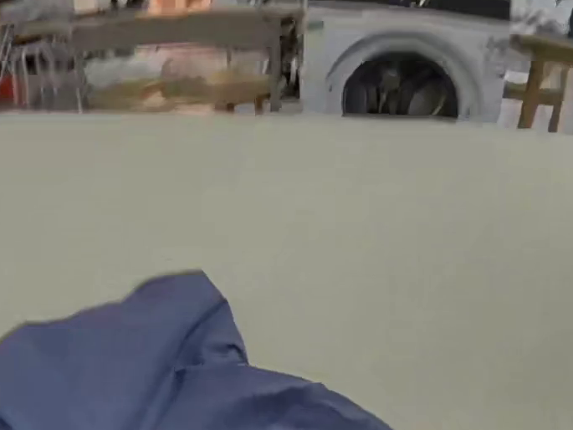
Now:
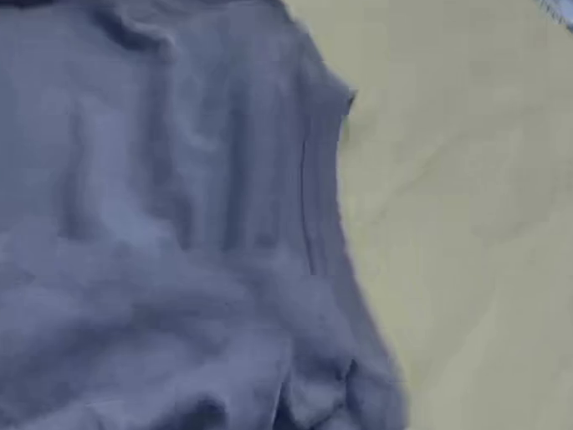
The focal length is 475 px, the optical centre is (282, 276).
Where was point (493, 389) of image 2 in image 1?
out of view
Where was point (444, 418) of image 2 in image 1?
out of view
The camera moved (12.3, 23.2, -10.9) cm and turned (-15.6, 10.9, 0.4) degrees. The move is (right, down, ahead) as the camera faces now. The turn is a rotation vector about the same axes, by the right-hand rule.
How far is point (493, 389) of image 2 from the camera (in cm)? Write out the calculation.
Match in image 1: out of view, so can't triangulate
Depth by eye ≈ 23.0 cm
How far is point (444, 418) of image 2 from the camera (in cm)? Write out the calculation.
Match in image 1: out of view, so can't triangulate
Depth by eye ≈ 21.8 cm
